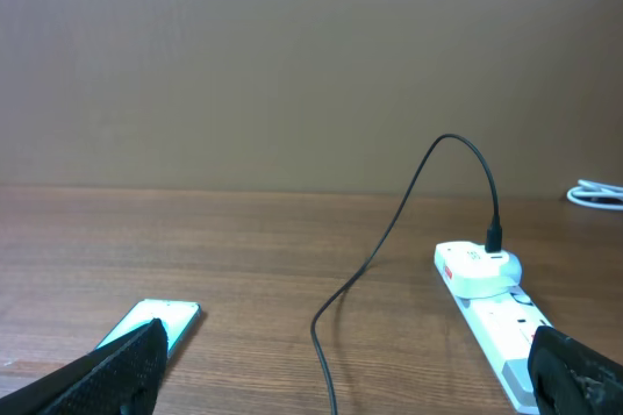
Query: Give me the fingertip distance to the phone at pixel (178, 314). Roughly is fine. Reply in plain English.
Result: Estimated at 0.32 m.
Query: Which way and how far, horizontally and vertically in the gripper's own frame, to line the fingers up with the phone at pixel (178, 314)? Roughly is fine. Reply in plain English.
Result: Shift 0.17 m left and 0.18 m down.
